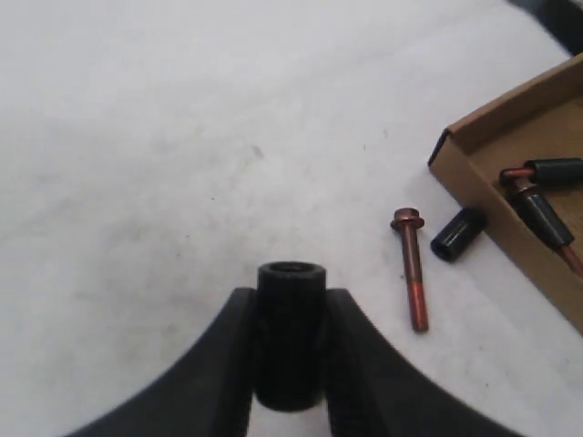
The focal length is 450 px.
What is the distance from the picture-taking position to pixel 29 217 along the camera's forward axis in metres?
0.280

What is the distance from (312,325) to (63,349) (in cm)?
19.4

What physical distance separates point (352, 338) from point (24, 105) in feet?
1.059

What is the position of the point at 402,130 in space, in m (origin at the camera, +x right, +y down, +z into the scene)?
(0.080, -0.049, 0.324)

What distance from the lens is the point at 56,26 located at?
35.9 centimetres

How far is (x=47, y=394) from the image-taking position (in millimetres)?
232

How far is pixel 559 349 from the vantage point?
25.2cm

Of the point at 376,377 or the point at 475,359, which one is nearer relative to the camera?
the point at 376,377

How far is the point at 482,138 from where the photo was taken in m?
0.311

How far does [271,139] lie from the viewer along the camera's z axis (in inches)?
12.42

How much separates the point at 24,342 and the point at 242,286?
0.121 metres

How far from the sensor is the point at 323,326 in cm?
11.0

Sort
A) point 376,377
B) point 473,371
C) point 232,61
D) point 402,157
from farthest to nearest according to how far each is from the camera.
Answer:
point 232,61 → point 402,157 → point 473,371 → point 376,377

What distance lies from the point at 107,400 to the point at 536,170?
11.35 inches

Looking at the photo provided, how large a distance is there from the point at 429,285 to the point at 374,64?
18.1 centimetres

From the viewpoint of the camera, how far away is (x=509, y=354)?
25.0 cm

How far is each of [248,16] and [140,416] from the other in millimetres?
360

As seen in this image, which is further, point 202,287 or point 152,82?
point 152,82

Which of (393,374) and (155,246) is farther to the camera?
(155,246)

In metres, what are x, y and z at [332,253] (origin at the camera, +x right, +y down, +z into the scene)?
(0.026, 0.034, 0.276)

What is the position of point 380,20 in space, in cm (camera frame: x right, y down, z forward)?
(7.5, -15.0, 37.8)

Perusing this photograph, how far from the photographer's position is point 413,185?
0.989ft

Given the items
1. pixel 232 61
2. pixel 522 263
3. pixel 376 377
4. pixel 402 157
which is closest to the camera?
pixel 376 377
